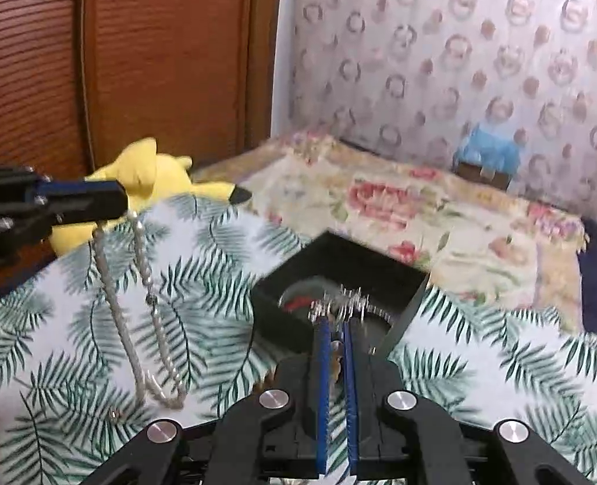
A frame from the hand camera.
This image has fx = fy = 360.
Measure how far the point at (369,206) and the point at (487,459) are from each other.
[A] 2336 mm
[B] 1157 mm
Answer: B
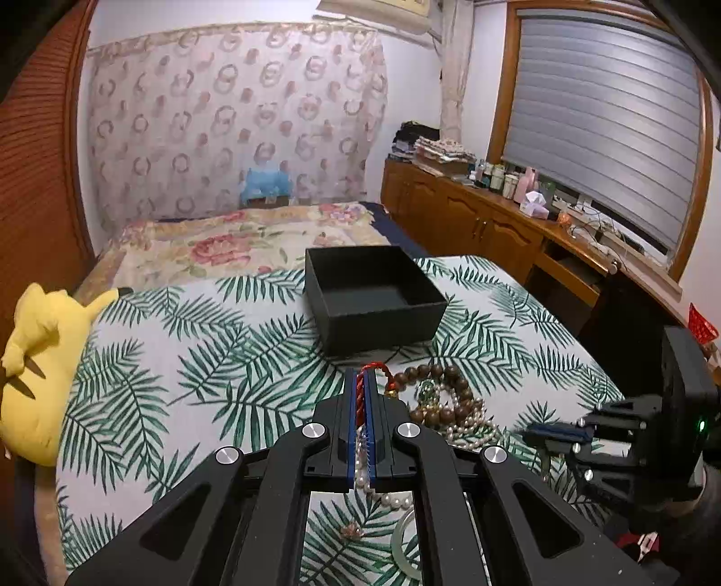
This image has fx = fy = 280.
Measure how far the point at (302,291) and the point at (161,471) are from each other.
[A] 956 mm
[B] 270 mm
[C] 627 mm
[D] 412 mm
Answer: B
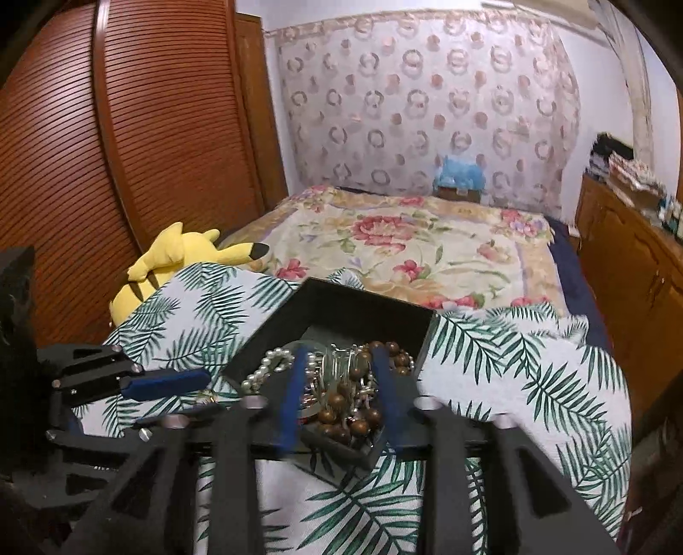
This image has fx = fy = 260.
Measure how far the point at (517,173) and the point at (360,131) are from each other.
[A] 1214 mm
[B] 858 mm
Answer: A
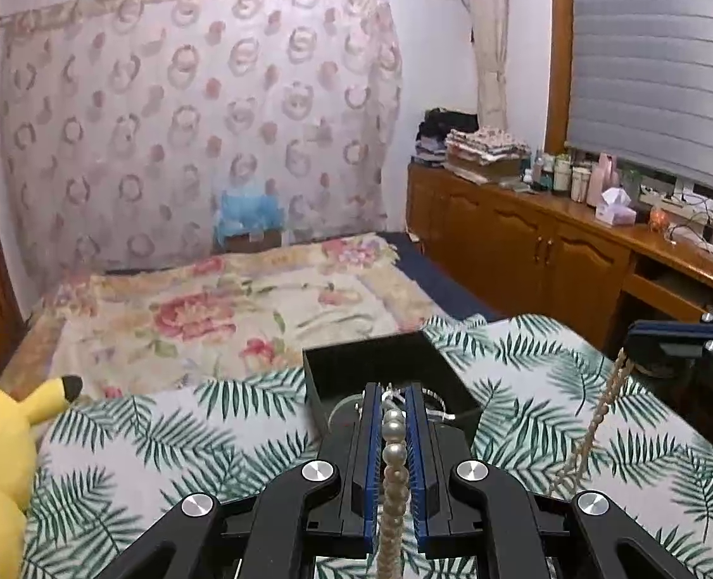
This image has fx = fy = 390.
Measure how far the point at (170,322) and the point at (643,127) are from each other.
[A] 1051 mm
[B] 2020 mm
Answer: B
